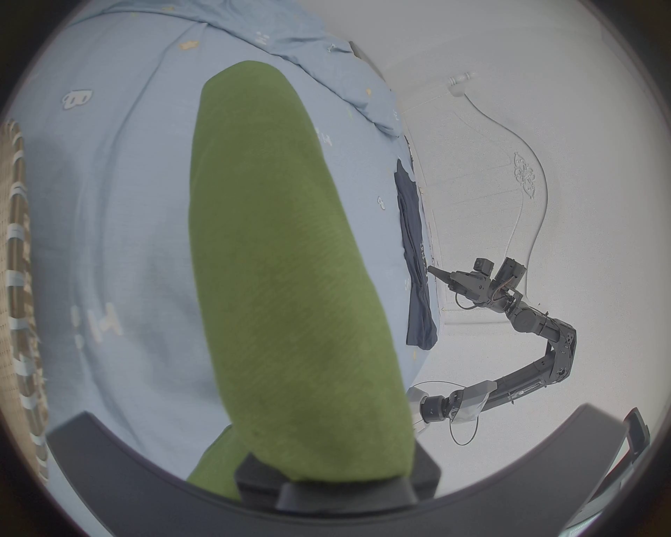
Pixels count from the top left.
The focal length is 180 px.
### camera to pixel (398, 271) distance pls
Approximately 19.4 in

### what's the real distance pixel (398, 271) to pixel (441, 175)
Approximately 27.6 in

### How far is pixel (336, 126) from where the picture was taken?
Approximately 14.1 in

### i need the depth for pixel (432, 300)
Approximately 29.8 in

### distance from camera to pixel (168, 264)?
Approximately 5.0 in

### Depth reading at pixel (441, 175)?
Approximately 31.6 in

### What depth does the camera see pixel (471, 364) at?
Approximately 29.4 in

